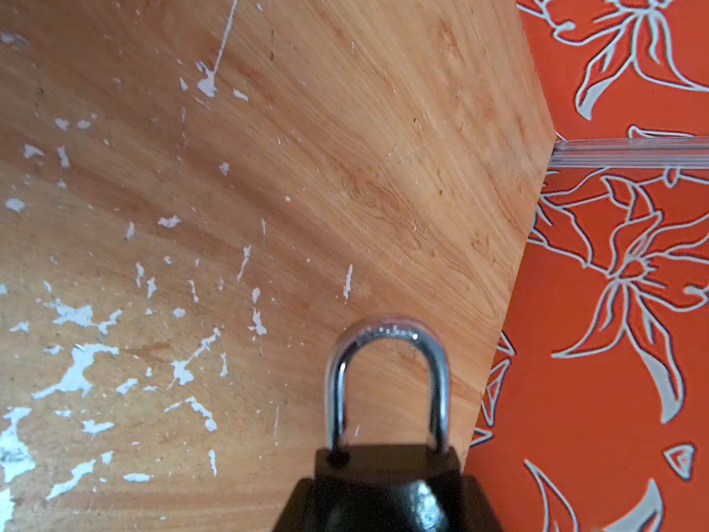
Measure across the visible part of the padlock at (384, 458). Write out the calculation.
Actual span ≈ 3.2 cm
Endpoints: (315, 458), (457, 459)
Span in pixels = √((457 − 315)² + (459 − 458)²) = 142 px
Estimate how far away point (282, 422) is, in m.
0.31
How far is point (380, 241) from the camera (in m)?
0.37
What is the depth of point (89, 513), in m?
0.21
